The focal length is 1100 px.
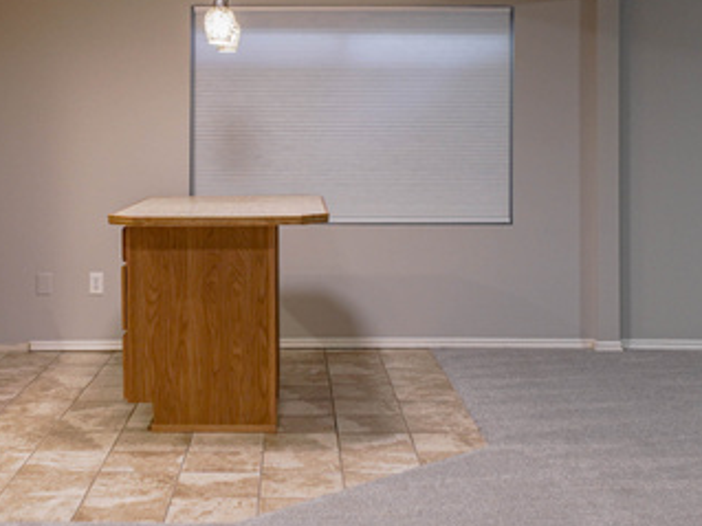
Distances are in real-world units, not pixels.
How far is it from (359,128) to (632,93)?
1563mm

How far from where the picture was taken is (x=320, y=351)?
635 cm

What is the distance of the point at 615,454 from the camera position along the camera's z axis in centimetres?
446

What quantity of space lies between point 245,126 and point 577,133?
1.91m

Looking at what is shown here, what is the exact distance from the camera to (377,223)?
6.37 m

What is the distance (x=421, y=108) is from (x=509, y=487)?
2842 millimetres

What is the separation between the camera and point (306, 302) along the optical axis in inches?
252

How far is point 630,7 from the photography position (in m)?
6.28

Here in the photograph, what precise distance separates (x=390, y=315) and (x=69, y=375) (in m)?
1.87

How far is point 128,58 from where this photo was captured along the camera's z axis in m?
6.14

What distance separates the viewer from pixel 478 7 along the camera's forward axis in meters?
6.23

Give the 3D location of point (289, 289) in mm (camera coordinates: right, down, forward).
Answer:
(-370, 138, 6385)

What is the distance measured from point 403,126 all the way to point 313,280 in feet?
3.38

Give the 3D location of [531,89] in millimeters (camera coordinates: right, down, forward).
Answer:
(1021, -1010, 6313)

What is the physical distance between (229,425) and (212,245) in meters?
0.77

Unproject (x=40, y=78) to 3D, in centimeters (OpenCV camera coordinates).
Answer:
(-179, -106, 611)

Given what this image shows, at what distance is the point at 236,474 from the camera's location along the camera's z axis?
162 inches

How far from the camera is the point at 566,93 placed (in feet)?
20.8
